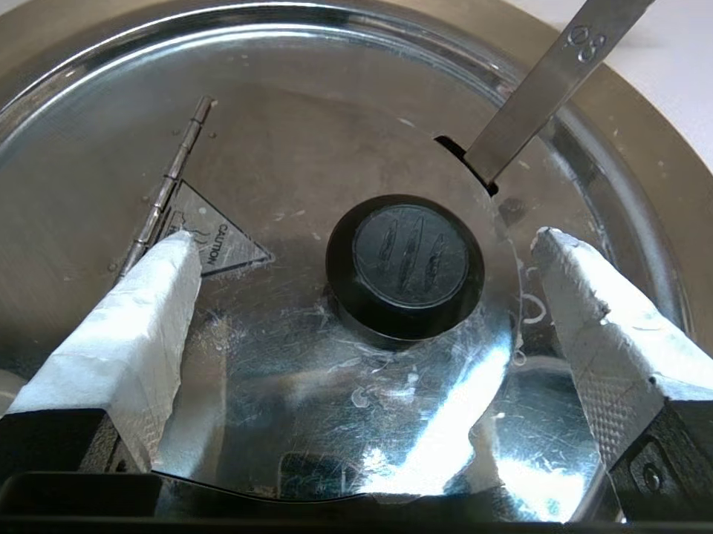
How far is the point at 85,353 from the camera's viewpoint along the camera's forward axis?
2.47 inches

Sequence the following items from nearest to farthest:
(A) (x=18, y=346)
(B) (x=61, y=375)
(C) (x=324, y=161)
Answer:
1. (B) (x=61, y=375)
2. (A) (x=18, y=346)
3. (C) (x=324, y=161)

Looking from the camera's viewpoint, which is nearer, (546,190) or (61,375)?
(61,375)

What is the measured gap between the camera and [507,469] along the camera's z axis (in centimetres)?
13.1

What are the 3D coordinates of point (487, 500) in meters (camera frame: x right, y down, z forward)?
(0.034, 0.061, 0.127)

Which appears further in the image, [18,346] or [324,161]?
[324,161]

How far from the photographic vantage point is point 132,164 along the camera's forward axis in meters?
0.158

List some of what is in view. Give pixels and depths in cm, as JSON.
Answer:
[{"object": "lid", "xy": [295, 147], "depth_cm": 16.8}, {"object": "black knob", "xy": [405, 265], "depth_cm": 12.9}]

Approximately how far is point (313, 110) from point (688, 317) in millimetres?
141

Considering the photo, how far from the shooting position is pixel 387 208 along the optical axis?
13.6 cm

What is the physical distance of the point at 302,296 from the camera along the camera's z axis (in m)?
0.145

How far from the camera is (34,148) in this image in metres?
0.155

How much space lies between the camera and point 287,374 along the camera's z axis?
134mm

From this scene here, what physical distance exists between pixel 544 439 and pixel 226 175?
0.126 m

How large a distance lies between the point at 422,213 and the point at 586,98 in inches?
3.90

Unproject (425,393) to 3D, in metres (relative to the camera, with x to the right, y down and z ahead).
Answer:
(0.019, 0.036, 0.137)

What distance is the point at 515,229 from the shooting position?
16.4 cm
